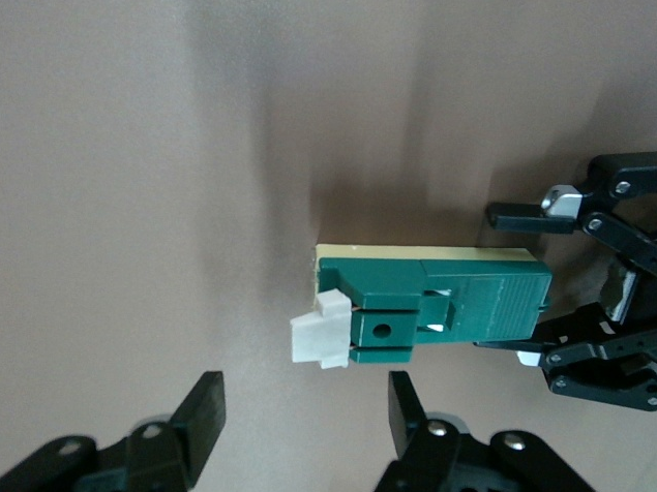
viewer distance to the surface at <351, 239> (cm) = 21.4
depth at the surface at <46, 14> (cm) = 16.2
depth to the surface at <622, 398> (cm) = 21.1
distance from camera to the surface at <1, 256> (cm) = 20.6
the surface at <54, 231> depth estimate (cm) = 20.2
